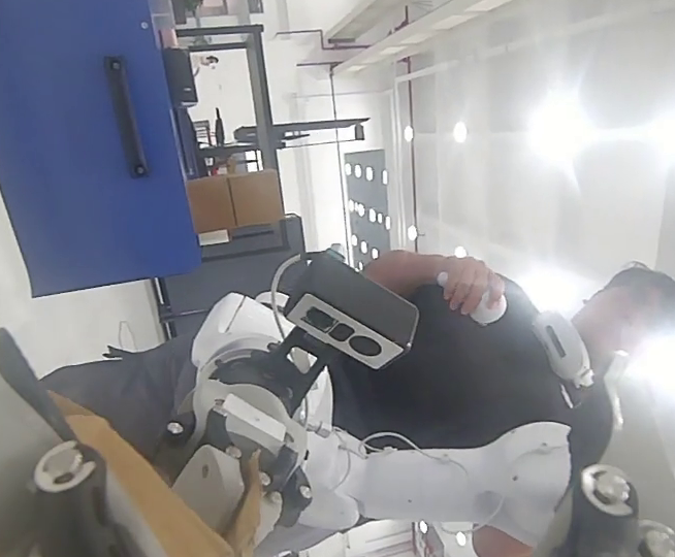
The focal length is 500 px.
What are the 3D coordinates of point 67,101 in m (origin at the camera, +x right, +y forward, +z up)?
(-0.305, 0.577, 0.200)

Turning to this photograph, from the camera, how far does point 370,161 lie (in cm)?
729.5

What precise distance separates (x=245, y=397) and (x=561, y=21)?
6342 mm

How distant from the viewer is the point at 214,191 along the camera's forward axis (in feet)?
2.68

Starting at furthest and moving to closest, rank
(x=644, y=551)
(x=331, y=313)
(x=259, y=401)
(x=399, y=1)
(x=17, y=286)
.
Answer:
(x=399, y=1) > (x=17, y=286) > (x=259, y=401) > (x=331, y=313) > (x=644, y=551)

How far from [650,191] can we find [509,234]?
71.25 inches

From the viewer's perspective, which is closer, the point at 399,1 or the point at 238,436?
the point at 238,436

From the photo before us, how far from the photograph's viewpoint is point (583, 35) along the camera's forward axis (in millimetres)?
5198

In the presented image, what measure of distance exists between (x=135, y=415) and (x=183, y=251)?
34.6 centimetres

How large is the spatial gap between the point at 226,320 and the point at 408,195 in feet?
24.41

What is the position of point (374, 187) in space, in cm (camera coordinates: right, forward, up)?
(53.4, 733.3, 131.0)

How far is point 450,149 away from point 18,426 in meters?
7.38

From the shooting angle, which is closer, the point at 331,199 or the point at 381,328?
the point at 381,328

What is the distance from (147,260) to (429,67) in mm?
7275

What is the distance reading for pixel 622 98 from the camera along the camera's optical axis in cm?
485.6

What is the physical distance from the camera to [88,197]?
1.980 ft

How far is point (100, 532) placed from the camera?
0.07 m

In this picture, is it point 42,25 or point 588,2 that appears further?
point 588,2

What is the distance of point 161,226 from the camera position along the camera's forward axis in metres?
0.65

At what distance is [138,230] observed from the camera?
64.0 cm

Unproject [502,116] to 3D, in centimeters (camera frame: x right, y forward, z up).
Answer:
(201.2, 619.8, 197.8)

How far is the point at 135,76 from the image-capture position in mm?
610

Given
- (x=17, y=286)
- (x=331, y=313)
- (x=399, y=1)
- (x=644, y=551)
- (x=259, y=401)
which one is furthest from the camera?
(x=399, y=1)
